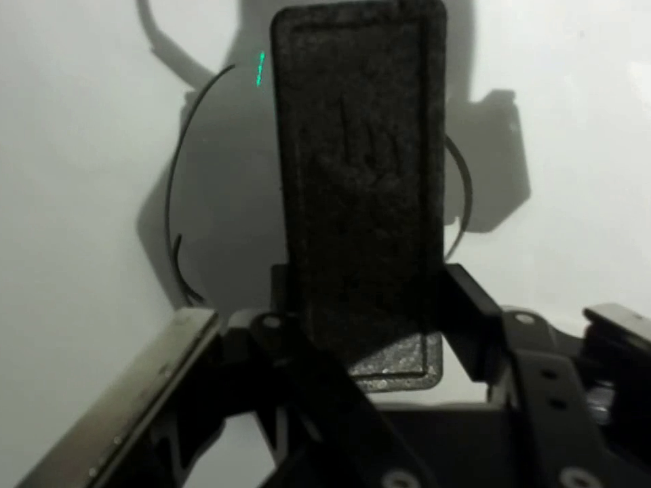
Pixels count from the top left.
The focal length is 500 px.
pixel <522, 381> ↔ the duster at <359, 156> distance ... 8.1 centimeters
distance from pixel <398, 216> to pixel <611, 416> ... 7.4 centimeters
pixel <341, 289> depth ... 16.1 centimeters
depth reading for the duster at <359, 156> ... 15.3 centimeters
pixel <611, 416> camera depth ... 12.3 centimeters
